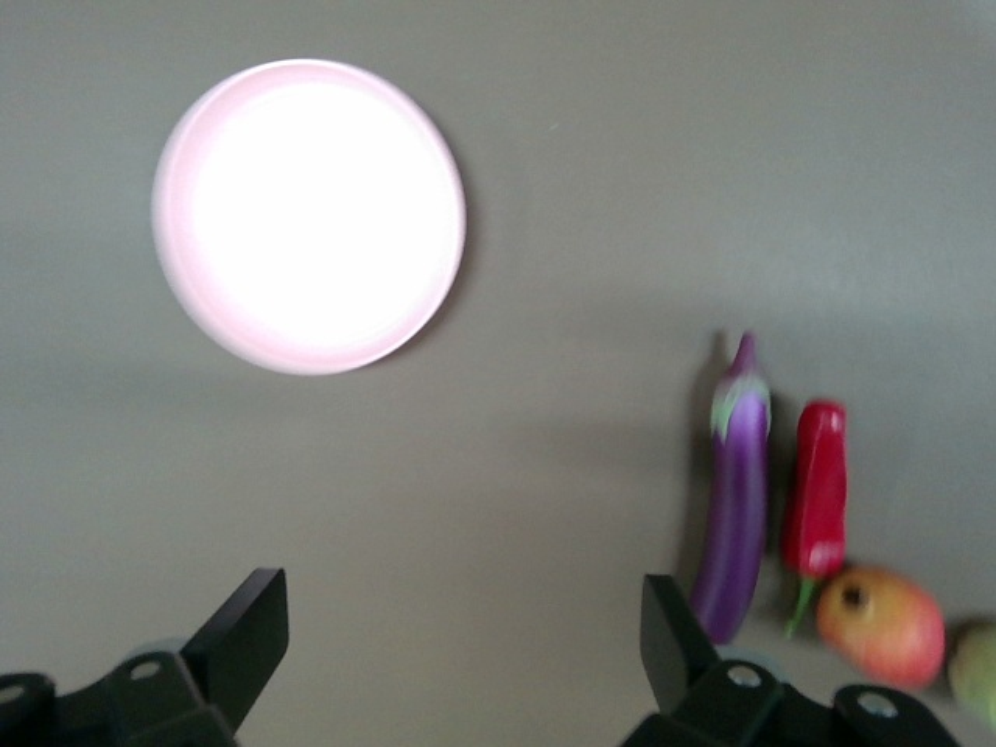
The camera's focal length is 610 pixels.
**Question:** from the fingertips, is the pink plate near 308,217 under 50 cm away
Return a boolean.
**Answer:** true

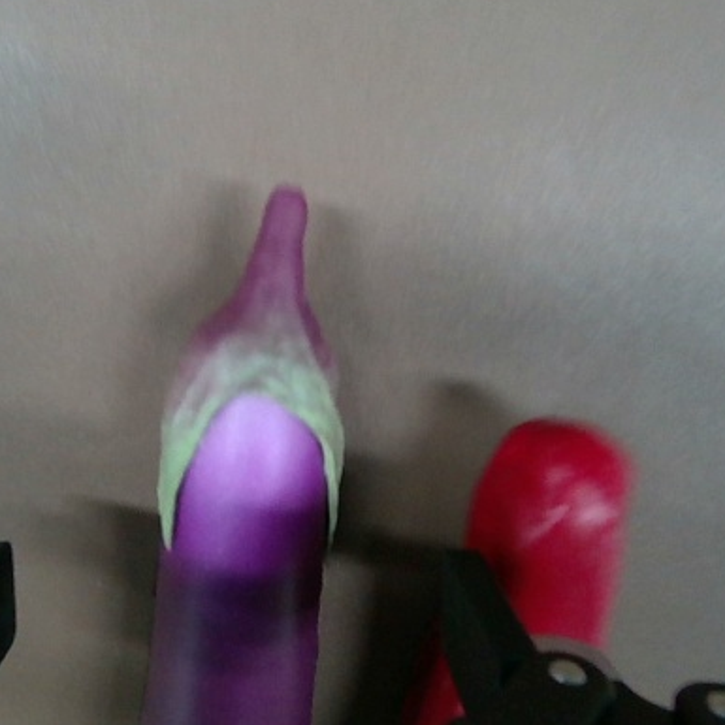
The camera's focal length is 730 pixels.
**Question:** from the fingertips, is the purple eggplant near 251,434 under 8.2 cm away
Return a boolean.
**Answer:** true

